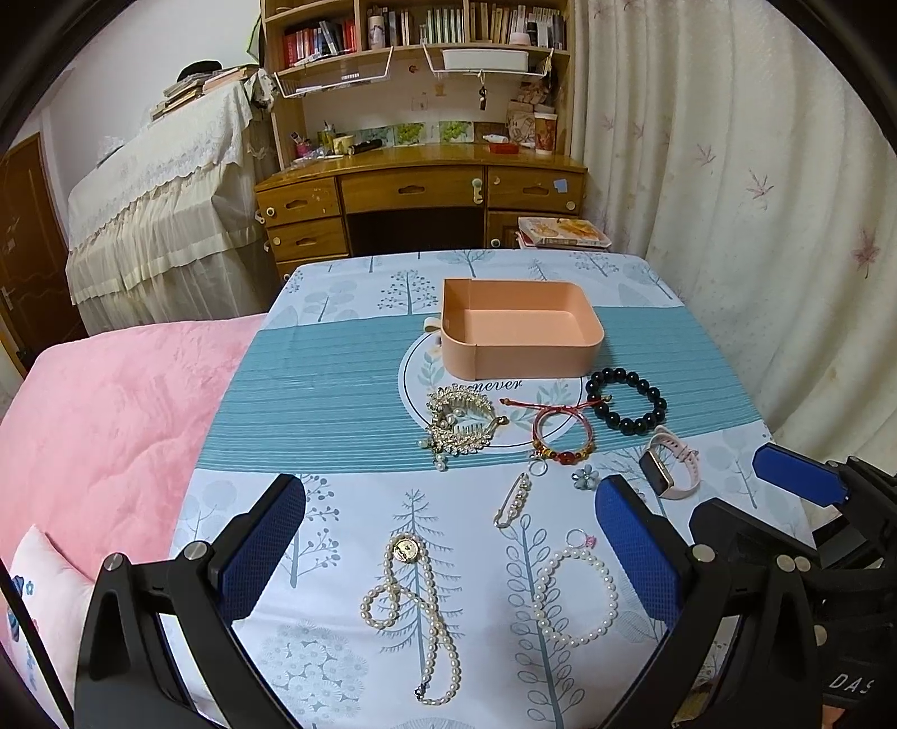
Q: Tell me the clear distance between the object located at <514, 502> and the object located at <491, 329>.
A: 0.111 meters.
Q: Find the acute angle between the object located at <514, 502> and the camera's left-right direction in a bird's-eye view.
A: 59°.
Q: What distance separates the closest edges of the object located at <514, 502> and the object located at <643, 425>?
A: 0.101 meters.
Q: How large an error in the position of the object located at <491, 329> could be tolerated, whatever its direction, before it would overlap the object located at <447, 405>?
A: 0.011 meters.
